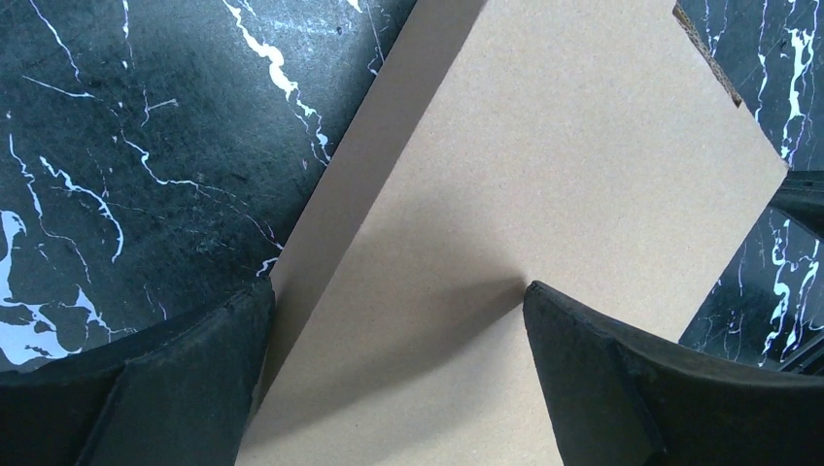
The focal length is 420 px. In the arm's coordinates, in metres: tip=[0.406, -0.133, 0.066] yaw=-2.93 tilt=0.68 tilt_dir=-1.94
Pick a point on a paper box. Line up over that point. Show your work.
Paper box: at (556, 159)
Spot straight below the gripper: (397, 286)
Offset right in the picture ≈ 0.048 m
Offset up in the picture ≈ 0.045 m
Picture right, in the arm's axes = (cos(yaw), sin(yaw)) = (cos(-2.93), sin(-2.93)) = (-0.978, -0.210)
Picture up, in the arm's axes = (-sin(yaw), cos(yaw)) = (0.210, -0.978)
Move = offset right · picture right + offset up · picture up = 0.048 · (-0.978, -0.210) + 0.045 · (0.210, -0.978) = (-0.037, -0.054) m
Target = tip + move = (0.406, -0.133) + (-0.037, -0.054) = (0.369, -0.187) m
Distance to move = √((-0.037)² + (-0.054)²) = 0.065 m
Lined up before moving (within 0.02 m)? 0.065 ≥ 0.02, so no
